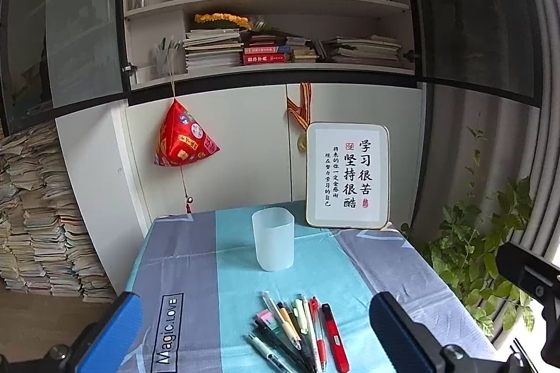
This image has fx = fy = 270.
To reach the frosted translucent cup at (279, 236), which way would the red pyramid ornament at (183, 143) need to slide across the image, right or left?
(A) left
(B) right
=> B
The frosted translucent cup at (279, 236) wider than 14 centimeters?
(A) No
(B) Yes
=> A
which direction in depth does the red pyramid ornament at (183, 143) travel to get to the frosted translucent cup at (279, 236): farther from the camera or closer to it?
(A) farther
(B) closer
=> B
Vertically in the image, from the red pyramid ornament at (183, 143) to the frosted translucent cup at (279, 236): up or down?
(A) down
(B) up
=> A
